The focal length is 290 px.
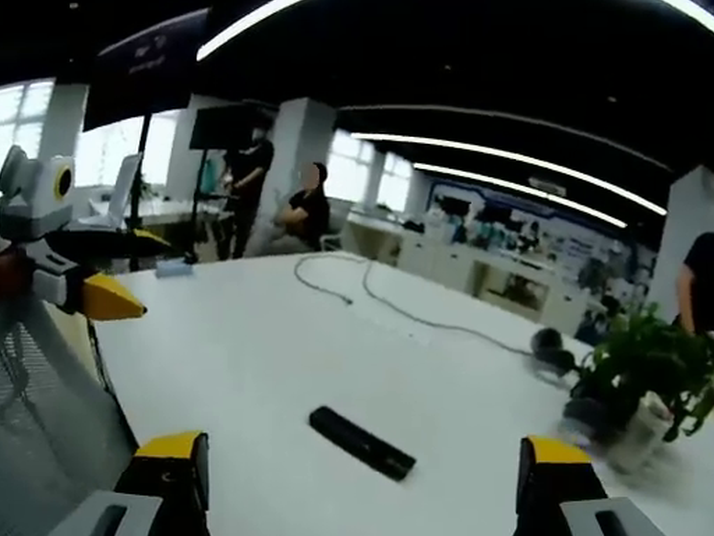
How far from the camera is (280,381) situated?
41.6 cm

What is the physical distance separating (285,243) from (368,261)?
3.489 feet

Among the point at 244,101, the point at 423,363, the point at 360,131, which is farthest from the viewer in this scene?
the point at 360,131

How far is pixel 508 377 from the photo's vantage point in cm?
54.6

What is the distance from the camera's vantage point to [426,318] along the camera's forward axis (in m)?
0.80

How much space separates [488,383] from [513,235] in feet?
17.21

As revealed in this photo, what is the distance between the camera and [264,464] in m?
0.26

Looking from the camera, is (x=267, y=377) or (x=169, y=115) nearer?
(x=267, y=377)

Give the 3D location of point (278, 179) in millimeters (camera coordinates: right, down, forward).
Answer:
(-1122, -1286, 4011)

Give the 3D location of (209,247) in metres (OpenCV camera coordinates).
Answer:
(-1.178, -0.184, 2.165)

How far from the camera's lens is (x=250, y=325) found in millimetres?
565

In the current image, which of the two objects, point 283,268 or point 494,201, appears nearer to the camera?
point 283,268

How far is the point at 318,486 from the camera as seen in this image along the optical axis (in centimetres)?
24.7

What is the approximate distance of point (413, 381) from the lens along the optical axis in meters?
0.48

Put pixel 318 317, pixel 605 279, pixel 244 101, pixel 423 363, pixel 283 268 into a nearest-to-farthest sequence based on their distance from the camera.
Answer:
pixel 423 363
pixel 318 317
pixel 283 268
pixel 605 279
pixel 244 101

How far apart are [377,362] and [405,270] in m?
2.55

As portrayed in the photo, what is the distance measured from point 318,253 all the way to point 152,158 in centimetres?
359.4

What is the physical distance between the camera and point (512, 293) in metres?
4.19

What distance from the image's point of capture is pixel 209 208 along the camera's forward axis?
2.19 m

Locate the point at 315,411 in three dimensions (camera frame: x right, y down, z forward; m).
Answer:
(-0.055, 0.187, 0.353)

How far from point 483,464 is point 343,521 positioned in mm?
207

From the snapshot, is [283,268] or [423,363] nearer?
[423,363]

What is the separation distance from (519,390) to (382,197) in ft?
18.08
